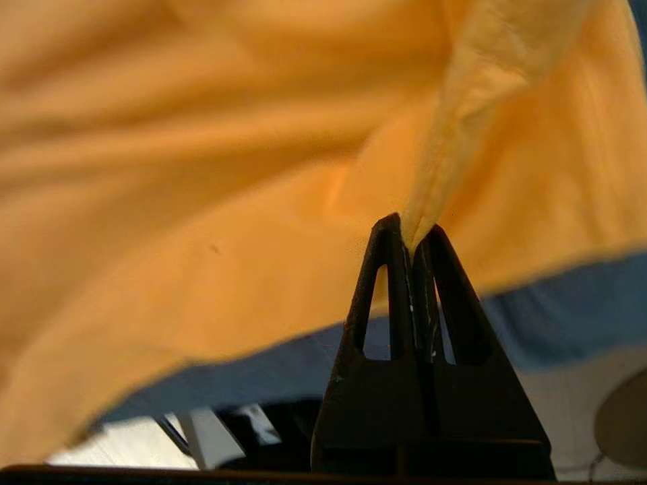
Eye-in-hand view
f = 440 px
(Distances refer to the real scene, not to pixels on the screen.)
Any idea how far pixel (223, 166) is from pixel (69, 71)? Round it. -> Approximately 5 centimetres
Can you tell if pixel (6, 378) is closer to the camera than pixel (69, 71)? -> No
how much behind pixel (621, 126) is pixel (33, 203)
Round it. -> Approximately 4 centimetres
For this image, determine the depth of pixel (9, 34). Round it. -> Approximately 14 centimetres
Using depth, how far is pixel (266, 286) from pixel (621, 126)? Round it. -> Approximately 14 centimetres
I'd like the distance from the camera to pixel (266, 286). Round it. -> Approximately 19 centimetres
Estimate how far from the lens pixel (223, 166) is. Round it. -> Approximately 16 centimetres
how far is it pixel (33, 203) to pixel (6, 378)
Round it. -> Approximately 11 centimetres
